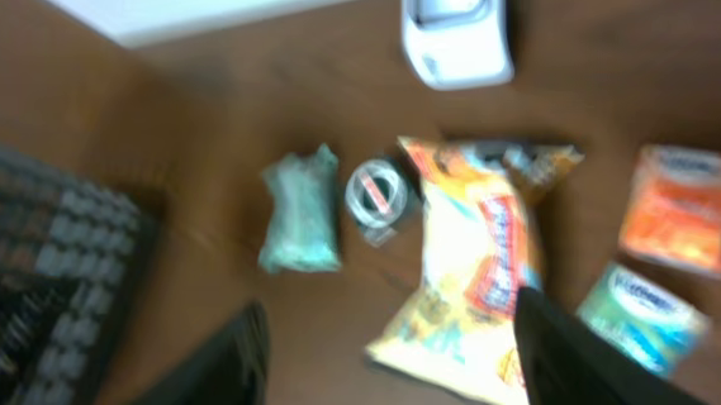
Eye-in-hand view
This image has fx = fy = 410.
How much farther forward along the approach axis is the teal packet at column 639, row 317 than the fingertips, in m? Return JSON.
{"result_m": 0.116}
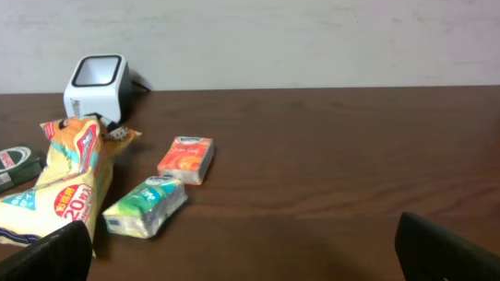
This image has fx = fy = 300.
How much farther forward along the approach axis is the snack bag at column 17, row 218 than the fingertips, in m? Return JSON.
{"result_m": 0.132}
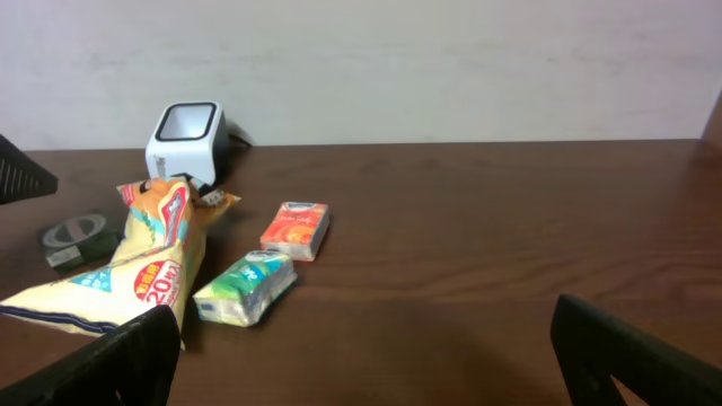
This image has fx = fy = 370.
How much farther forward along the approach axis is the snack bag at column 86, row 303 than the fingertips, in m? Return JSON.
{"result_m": 0.131}
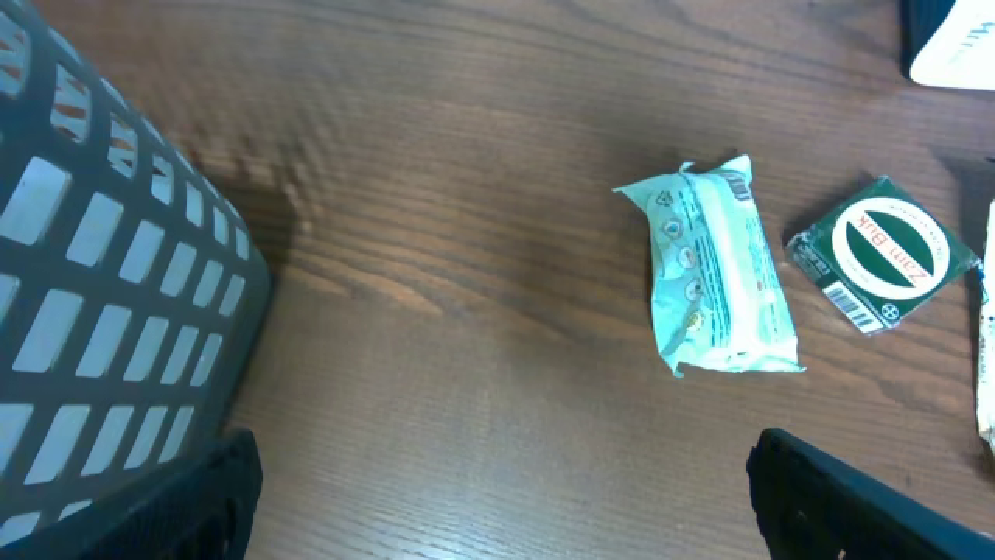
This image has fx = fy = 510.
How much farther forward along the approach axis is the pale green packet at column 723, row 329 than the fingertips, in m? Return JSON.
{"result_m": 0.141}
